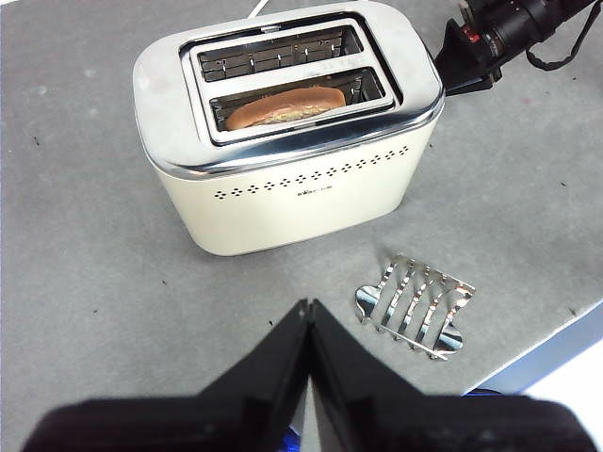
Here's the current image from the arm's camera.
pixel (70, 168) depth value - 52.3 cm
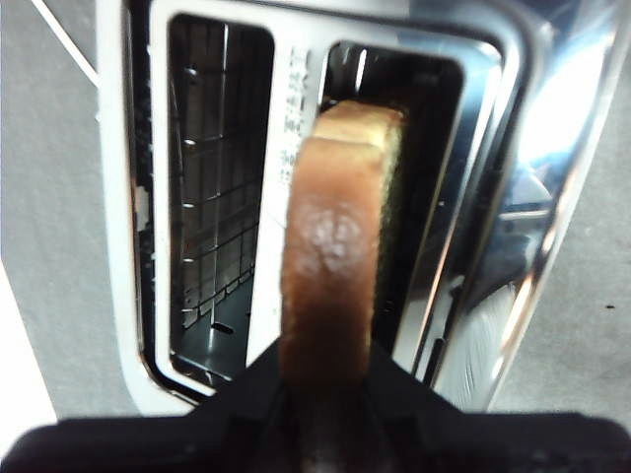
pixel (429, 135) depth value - 12.6 cm
